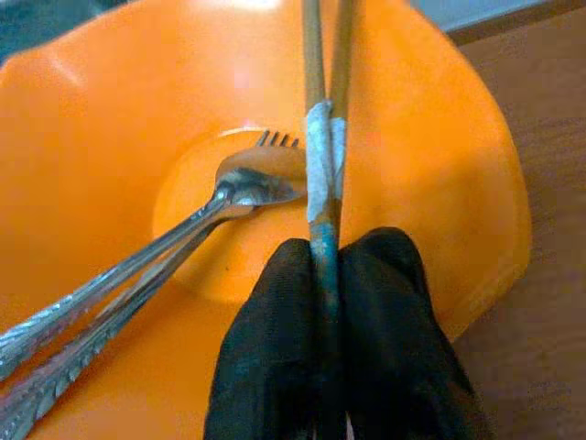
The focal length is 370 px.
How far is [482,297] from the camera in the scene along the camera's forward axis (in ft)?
0.31

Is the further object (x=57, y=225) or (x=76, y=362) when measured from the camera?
(x=57, y=225)

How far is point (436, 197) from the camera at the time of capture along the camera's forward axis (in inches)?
4.89

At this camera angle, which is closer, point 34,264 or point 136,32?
point 34,264

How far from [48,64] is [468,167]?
18.5cm

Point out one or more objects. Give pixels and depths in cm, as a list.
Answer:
- spoon [243,182]: 16.0 cm

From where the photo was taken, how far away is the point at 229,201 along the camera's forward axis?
0.16m

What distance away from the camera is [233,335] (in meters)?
0.07

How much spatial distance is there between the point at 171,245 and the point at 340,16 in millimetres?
116

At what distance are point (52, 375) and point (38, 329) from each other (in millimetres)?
15

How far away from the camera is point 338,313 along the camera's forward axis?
0.247 feet

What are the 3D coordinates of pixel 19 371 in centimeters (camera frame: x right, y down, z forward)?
(-8.5, 4.8, 11.5)

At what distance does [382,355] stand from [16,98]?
0.627ft

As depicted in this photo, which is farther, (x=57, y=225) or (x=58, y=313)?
(x=57, y=225)

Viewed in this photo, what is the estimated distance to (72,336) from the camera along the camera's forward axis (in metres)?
0.13

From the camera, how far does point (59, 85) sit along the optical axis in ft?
0.57

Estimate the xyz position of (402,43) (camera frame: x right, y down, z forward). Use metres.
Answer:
(0.042, -0.066, 0.139)

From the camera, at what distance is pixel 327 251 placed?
3.43 inches
